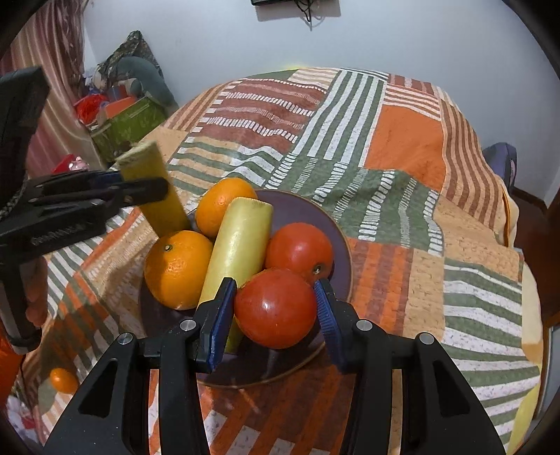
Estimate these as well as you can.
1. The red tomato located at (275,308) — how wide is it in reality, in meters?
0.041
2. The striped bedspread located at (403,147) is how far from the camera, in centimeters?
24.0
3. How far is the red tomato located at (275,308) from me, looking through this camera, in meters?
0.096
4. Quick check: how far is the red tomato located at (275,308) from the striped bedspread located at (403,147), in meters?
0.271
